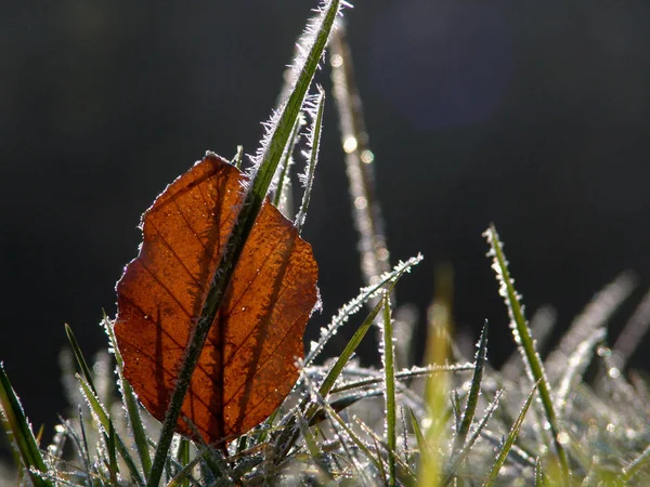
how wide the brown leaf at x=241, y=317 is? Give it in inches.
It's about 1.5 inches across.
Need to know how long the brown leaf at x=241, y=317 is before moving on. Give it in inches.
I make the brown leaf at x=241, y=317 about 2.2 inches.
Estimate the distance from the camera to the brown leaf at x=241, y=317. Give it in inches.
Roughly 8.2 inches.
